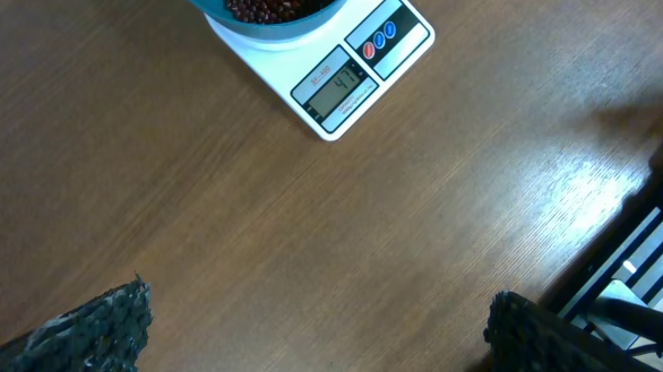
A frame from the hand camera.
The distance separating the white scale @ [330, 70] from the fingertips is 287 millimeters.
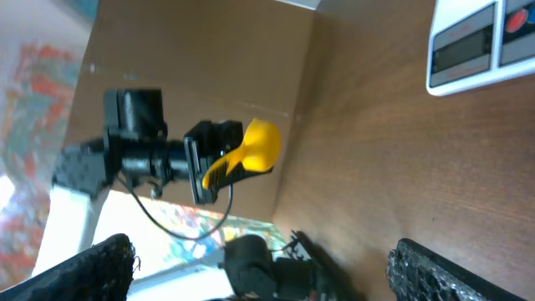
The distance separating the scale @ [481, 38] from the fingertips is 258 millimeters.
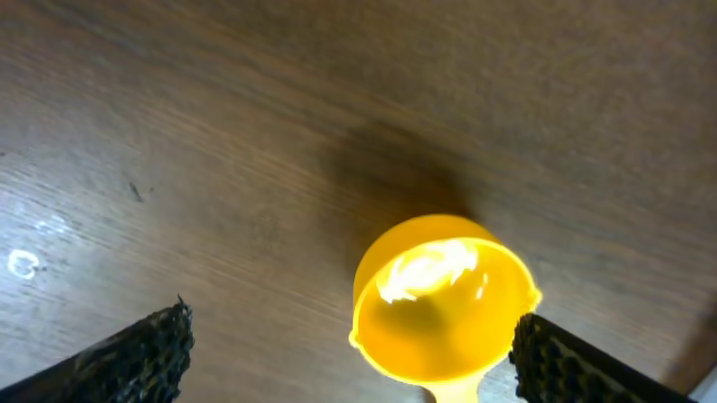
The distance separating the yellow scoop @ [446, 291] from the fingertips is 72 millimeters.
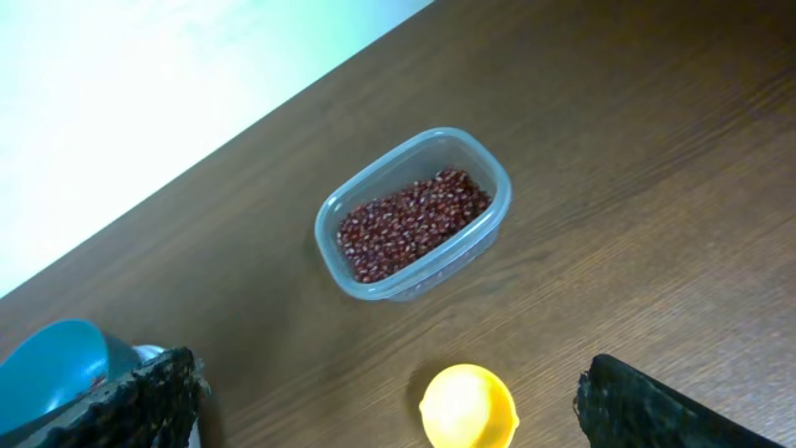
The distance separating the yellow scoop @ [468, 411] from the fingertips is 225 millimeters.
